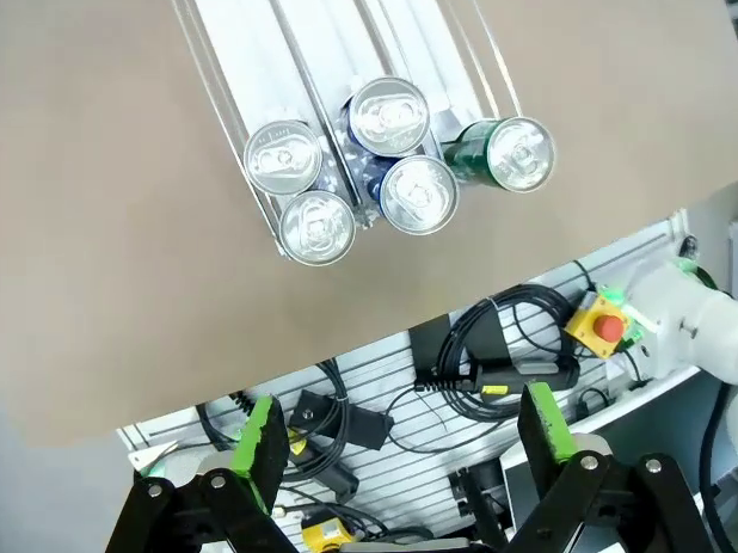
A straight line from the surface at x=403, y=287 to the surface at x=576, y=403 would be 18.1 in long.
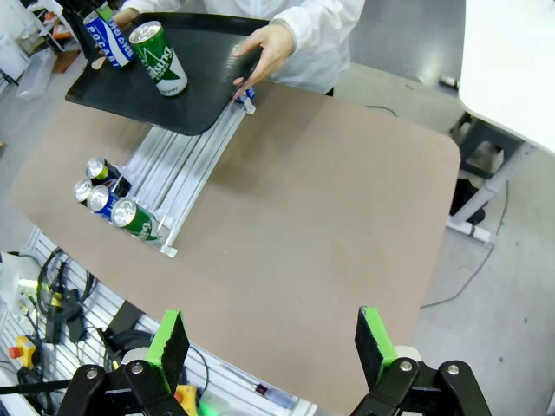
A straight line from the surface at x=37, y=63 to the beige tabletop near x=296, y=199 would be 132.6 in long.
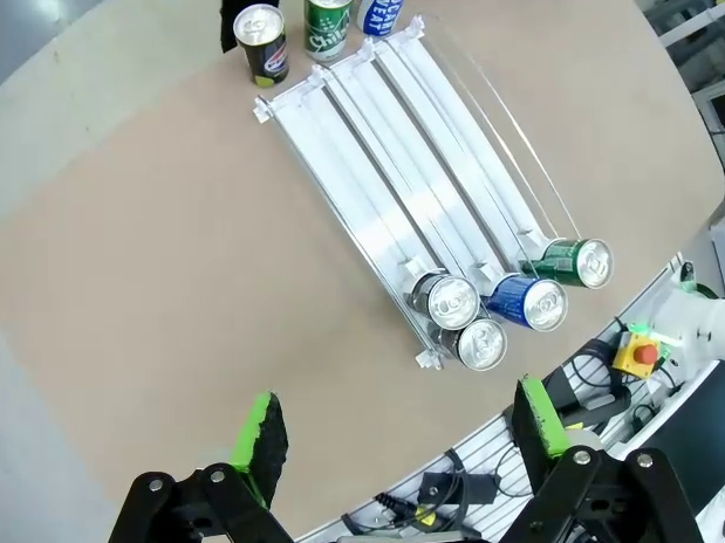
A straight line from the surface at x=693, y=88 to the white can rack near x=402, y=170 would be 90.9 in long.
